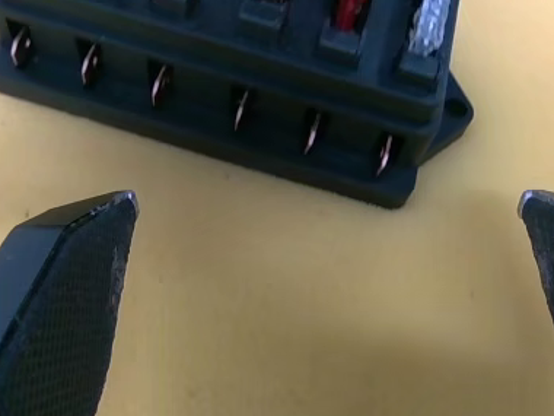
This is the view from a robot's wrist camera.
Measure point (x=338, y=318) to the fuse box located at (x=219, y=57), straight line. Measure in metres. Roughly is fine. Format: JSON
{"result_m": 0.05}
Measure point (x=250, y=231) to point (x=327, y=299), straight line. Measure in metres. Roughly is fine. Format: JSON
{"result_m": 0.02}
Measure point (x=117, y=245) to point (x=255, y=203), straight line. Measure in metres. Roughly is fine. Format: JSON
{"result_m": 0.03}
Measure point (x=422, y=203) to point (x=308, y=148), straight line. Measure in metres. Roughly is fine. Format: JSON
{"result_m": 0.03}
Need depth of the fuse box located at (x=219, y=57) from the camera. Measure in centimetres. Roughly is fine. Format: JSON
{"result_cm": 10}
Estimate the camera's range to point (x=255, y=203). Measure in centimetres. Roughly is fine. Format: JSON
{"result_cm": 11}
